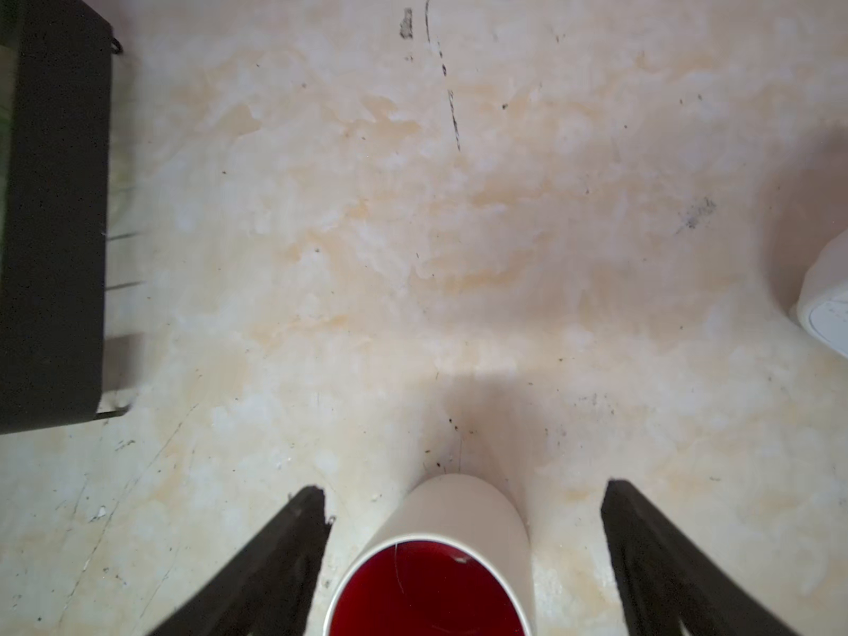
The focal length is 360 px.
Question: Work out where to send the fingers, relative to themselves, to reach the mug located at [432, 584]. Give it in cm.
Answer: left: 1.8 cm / down: 14.0 cm / forward: 5.9 cm

